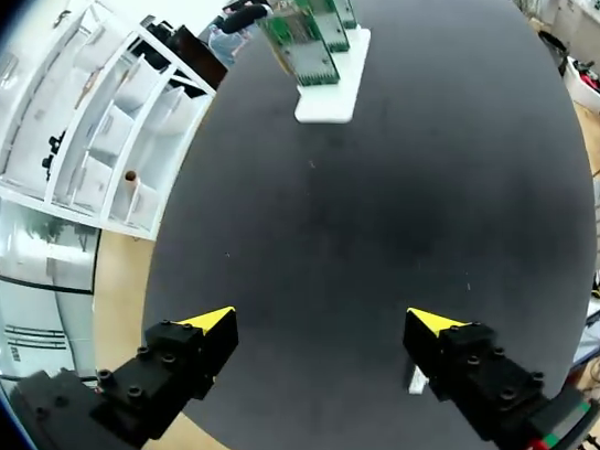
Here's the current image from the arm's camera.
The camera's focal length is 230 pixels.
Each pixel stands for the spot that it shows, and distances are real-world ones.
distance the spot at <475, 258> to the spot at <232, 159>: 13.7 inches.
closer to camera (the spot at <232, 159> vs the spot at <343, 244>): The spot at <343, 244>.
the spot at <265, 168> minus the spot at <158, 341> depth: 9.6 inches.
the spot at <224, 117> range from camera: 14.9 inches.
closer to camera (the spot at <147, 232> vs the spot at <475, 258>): The spot at <475, 258>.
dist the spot at <158, 341> to the spot at <147, 232>: 63.2 inches.
distance the spot at <224, 117> to the spot at <343, 244>: 12.4 inches.
